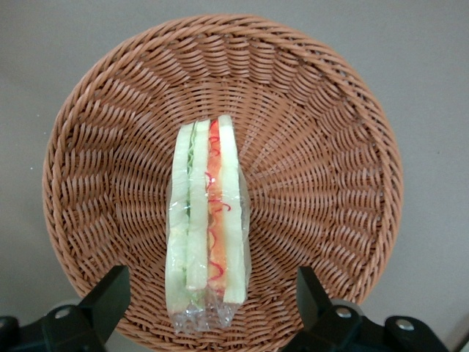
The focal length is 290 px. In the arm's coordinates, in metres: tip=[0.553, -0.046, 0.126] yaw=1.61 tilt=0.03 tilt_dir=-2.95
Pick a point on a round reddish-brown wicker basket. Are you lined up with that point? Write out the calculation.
Round reddish-brown wicker basket: pixel (322, 184)
Where the gripper would land: (216, 266)
Gap right in the picture ≈ 0.093 m
Gap up in the picture ≈ 0.032 m
Picture right, in the arm's axes = (cos(yaw), sin(yaw)) = (cos(1.61), sin(1.61)) = (-0.039, 0.999)
Picture up, in the arm's axes = (-sin(yaw), cos(yaw)) = (-0.999, -0.039)
Move = gap right · picture right + gap up · picture up = 0.093 · (-0.039, 0.999) + 0.032 · (-0.999, -0.039) = (-0.036, 0.092) m
Goal = tip + move = (0.553, -0.046) + (-0.036, 0.092) = (0.517, 0.046) m
Length of the move = √((-0.036)² + 0.092²) = 0.099 m
Lined up (within 0.02 m)? 0.099 ≥ 0.02, so no
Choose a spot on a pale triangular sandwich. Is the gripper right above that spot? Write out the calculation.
Pale triangular sandwich: pixel (206, 235)
Where the gripper would land: (216, 266)
Gap right in the picture ≈ -0.007 m
Gap up in the picture ≈ 0.014 m
Picture right, in the arm's axes = (cos(yaw), sin(yaw)) = (cos(1.61), sin(1.61)) = (-0.039, 0.999)
Picture up, in the arm's axes = (-sin(yaw), cos(yaw)) = (-0.999, -0.039)
Move = gap right · picture right + gap up · picture up = -0.007 · (-0.039, 0.999) + 0.014 · (-0.999, -0.039) = (-0.014, -0.008) m
Goal = tip + move = (0.553, -0.046) + (-0.014, -0.008) = (0.539, -0.054) m
Length of the move = √((-0.014)² + (-0.008)²) = 0.016 m
Lined up (within 0.02 m)? 0.016 < 0.02, so yes
